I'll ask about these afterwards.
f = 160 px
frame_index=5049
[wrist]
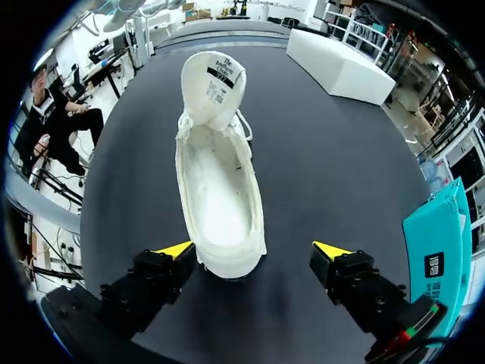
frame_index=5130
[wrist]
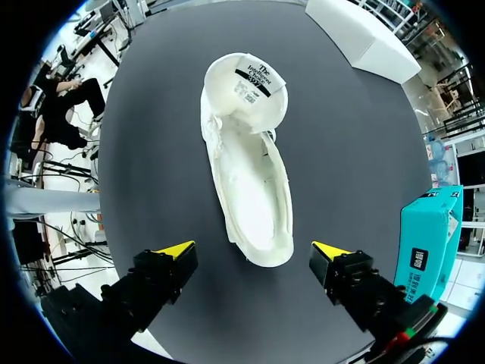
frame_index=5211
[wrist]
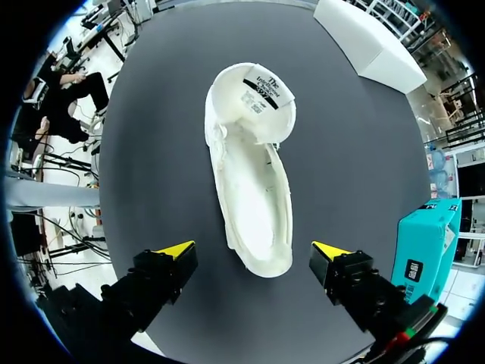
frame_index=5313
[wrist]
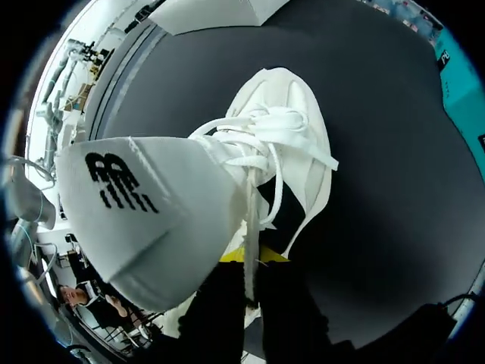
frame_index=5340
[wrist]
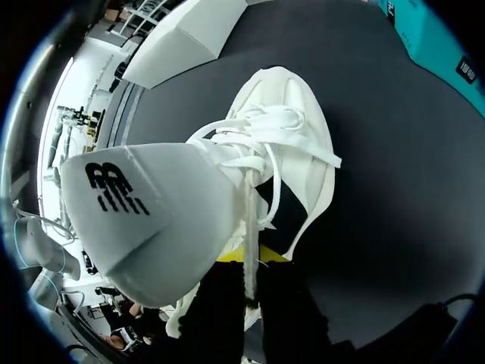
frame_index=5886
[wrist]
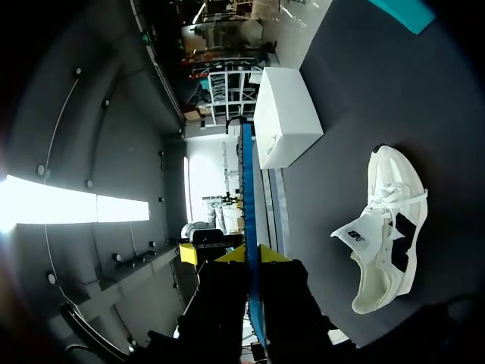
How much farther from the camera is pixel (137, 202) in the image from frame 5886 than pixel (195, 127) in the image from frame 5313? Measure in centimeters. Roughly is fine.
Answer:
161 cm
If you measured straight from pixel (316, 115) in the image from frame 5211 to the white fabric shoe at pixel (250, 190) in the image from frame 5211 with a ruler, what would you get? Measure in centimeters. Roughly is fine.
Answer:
20 cm
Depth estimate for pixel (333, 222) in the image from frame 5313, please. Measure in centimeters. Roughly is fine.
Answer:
19 cm
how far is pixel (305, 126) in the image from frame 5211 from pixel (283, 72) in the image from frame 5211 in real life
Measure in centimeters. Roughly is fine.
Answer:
14 cm
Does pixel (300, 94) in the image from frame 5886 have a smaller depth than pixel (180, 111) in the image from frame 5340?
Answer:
Nope
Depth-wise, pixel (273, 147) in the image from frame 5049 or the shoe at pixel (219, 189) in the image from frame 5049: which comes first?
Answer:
The shoe at pixel (219, 189) in the image from frame 5049
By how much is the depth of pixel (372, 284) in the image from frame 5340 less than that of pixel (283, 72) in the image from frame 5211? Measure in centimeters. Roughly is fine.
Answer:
13 cm
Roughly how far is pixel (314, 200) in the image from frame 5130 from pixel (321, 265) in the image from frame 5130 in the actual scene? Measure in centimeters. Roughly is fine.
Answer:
18 cm
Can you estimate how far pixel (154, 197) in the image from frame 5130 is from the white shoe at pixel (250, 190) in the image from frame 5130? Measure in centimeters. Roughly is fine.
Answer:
17 cm
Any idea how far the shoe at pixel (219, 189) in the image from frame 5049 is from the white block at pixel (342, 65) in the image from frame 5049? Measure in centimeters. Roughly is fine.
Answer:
44 cm
